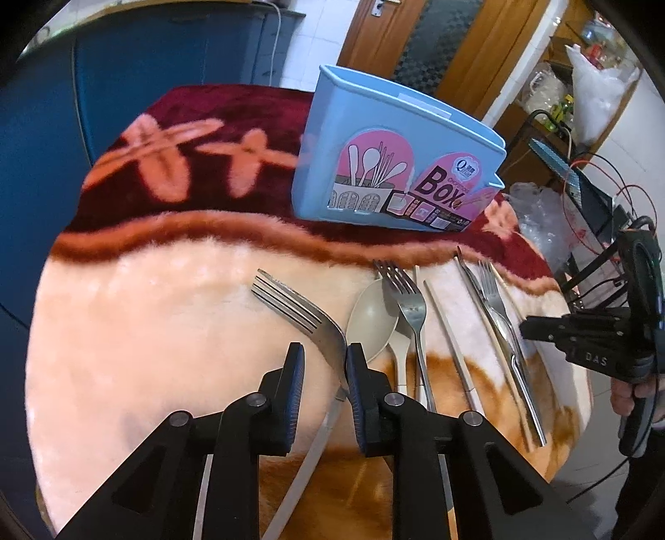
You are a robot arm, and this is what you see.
From the camera's viewpoint, the farther of the plush blanket @ x=146, y=332 and the blue box @ x=395, y=166 is the blue box.
From the camera's viewpoint, the farther of the beige spoon @ x=370, y=322 and the table knife @ x=474, y=283 is the table knife.
From the camera's viewpoint, the farther of the pale chopstick @ x=449, y=332 and the spot at pixel x=154, y=351 is the pale chopstick @ x=449, y=332.
From the camera's viewpoint, the farther of the spot at pixel x=240, y=247 and the spot at pixel x=153, y=378 is the spot at pixel x=240, y=247.
From the camera's viewpoint, the farther of the spot at pixel x=311, y=265 and the spot at pixel x=539, y=228 is the spot at pixel x=539, y=228.
